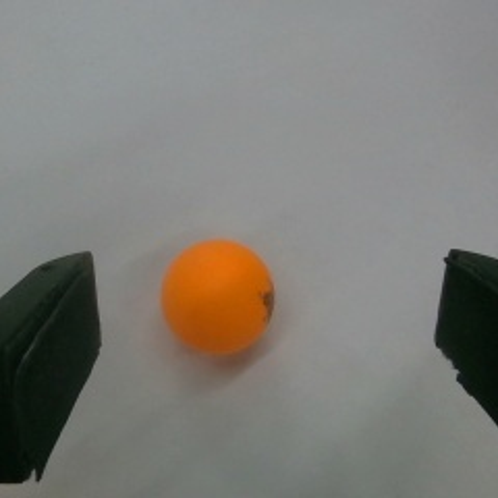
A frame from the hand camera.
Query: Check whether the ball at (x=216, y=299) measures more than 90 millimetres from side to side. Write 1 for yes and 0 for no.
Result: 0
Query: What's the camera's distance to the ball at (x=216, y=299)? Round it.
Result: It's 6 inches away.
